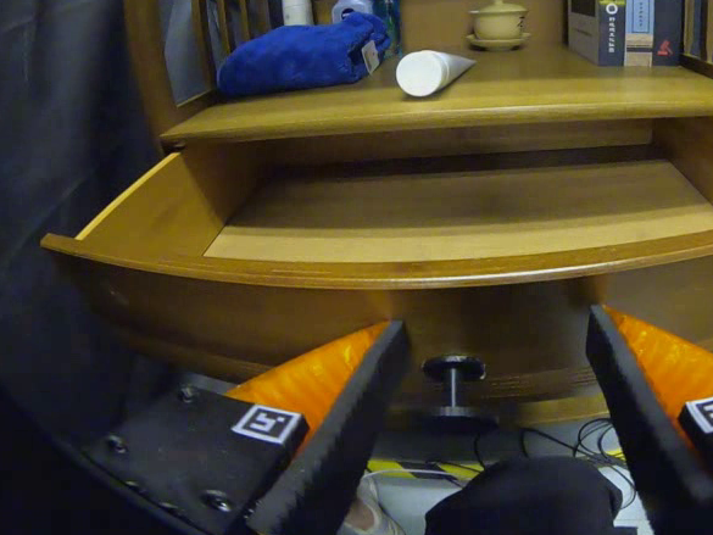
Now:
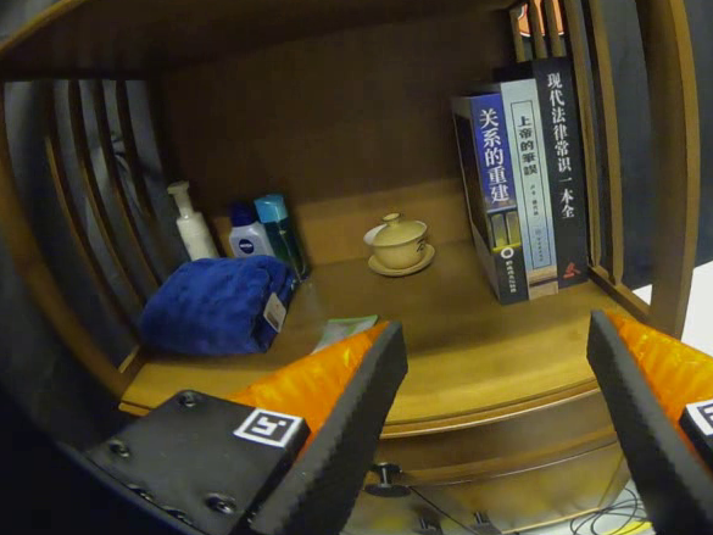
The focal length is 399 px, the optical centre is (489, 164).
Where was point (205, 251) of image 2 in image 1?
[303, 21]
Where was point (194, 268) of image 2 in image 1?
[289, 29]
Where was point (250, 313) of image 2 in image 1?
[344, 51]
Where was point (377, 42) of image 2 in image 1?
out of view
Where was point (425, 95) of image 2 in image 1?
out of view
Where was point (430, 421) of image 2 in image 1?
[525, 112]
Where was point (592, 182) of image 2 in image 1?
out of view
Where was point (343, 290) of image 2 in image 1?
hidden
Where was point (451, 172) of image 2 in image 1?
out of view
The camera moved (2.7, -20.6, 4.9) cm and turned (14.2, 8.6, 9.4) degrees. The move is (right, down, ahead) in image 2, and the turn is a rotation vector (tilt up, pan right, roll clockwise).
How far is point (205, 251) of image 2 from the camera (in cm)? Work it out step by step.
In image 1: (303, 21)
Lens distortion: too large to triangulate
Estimated depth ≈ 48.2 cm
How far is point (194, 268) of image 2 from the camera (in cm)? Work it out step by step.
In image 1: (289, 29)
Lens distortion: too large to triangulate
Estimated depth ≈ 42.1 cm
